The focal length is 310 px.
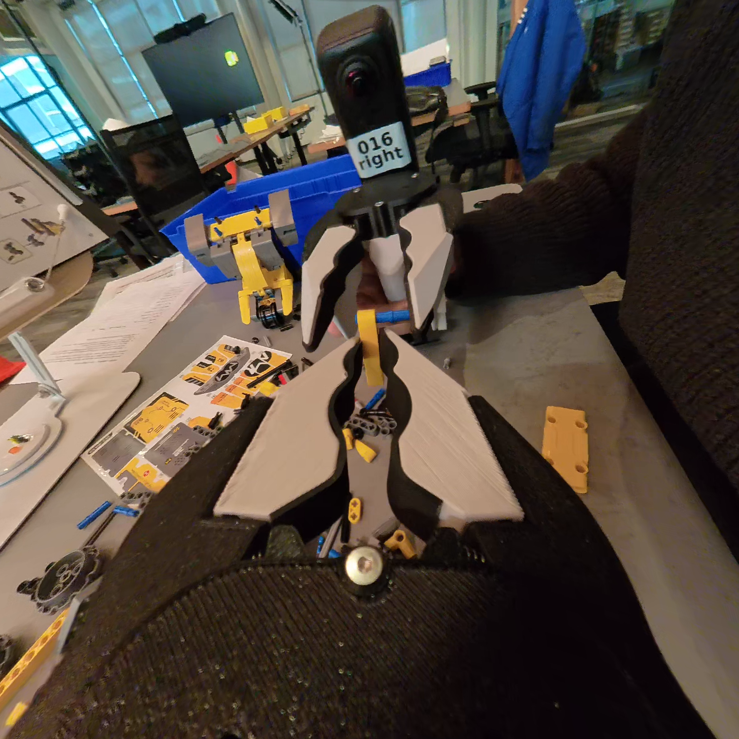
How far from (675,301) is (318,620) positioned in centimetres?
20.4

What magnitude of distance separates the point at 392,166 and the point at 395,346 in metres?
0.172

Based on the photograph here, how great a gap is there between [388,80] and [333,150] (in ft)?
5.704

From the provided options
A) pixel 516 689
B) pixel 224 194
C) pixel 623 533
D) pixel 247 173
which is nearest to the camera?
pixel 516 689

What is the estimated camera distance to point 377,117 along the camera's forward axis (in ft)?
0.640

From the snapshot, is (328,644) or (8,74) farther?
(8,74)

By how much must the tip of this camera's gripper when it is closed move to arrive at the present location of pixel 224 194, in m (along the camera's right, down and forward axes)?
(-0.286, -0.330, 0.459)

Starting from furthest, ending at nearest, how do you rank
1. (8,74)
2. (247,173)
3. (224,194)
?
1. (8,74)
2. (247,173)
3. (224,194)

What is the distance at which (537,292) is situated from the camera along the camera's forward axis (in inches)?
12.24

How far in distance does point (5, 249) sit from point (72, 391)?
202 millimetres

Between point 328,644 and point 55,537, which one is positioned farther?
point 55,537

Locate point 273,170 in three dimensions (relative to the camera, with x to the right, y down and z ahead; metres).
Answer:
(-1.168, -2.419, 3.773)

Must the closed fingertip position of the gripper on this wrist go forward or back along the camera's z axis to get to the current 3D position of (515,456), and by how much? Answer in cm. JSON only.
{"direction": "back", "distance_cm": 7.6}

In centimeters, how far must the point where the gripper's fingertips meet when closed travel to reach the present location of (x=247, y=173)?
336.5

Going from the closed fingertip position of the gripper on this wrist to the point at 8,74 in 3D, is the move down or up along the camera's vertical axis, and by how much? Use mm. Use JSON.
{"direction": "up", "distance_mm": 4254}

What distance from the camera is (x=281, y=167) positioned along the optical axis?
4.514 meters

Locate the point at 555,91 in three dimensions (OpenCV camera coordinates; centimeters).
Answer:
(81.7, -122.0, 136.0)

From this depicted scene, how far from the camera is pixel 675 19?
0.530 feet

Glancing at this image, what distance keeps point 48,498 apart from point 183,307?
31.4 centimetres

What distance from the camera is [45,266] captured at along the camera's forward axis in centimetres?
27.3

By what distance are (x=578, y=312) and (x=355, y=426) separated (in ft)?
0.753

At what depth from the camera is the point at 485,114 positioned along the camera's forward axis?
1476 mm

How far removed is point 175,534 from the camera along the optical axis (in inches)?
2.37

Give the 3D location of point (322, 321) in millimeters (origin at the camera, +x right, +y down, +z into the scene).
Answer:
(-24, -24, 156)

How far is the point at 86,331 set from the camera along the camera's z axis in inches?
20.58

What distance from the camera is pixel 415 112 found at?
1.315 meters

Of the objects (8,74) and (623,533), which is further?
(8,74)
